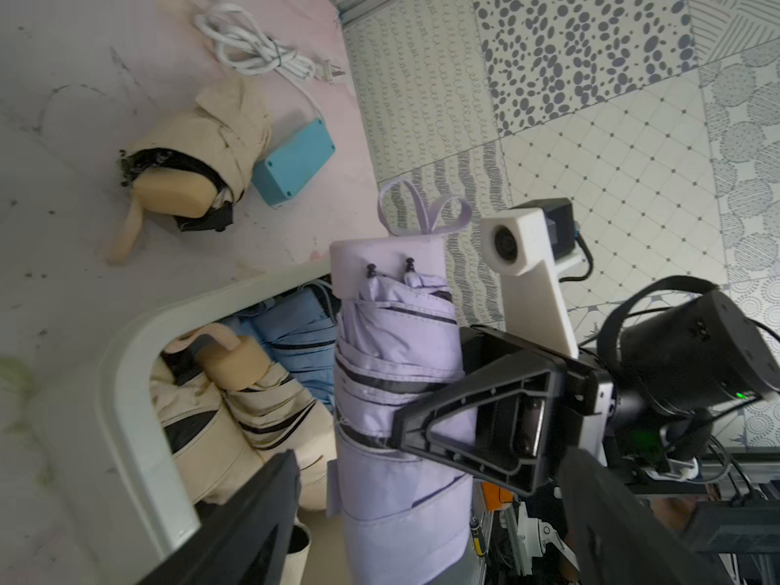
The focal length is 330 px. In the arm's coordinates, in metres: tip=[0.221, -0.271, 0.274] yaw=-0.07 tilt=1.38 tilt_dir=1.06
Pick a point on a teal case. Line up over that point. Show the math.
Teal case: pixel (293, 161)
Spot straight below the gripper: (180, 490)
Offset right in the image ≈ 0.058 m
Offset up in the image ≈ 0.345 m
Image right, in the arm's axes = (cos(yaw), sin(yaw)) = (cos(-0.07), sin(-0.07)) = (0.998, -0.070)
Image up, in the arm's axes = (-sin(yaw), cos(yaw)) = (0.070, 0.998)
Move = offset right · image right + offset up · image up = 0.058 · (0.998, -0.070) + 0.345 · (0.070, 0.998) = (0.082, 0.340) m
Goal = tip + move = (0.221, -0.271) + (0.082, 0.340) = (0.303, 0.069) m
Distance to move = √(0.082² + 0.340²) = 0.350 m
Lined up before moving (within 0.02 m)? 0.350 ≥ 0.02, so no
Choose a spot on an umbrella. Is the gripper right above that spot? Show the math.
Umbrella: pixel (394, 355)
Spot straight below the gripper: (180, 490)
Offset right in the image ≈ 0.016 m
Offset up in the image ≈ 0.045 m
Image right, in the arm's axes = (cos(yaw), sin(yaw)) = (cos(-0.07), sin(-0.07)) = (0.998, -0.070)
Image up, in the arm's axes = (-sin(yaw), cos(yaw)) = (0.070, 0.998)
Move = offset right · image right + offset up · image up = 0.016 · (0.998, -0.070) + 0.045 · (0.070, 0.998) = (0.019, 0.044) m
Goal = tip + move = (0.221, -0.271) + (0.019, 0.044) = (0.240, -0.227) m
Distance to move = √(0.019² + 0.044²) = 0.048 m
Lined up (within 0.02 m)? 0.048 ≥ 0.02, so no
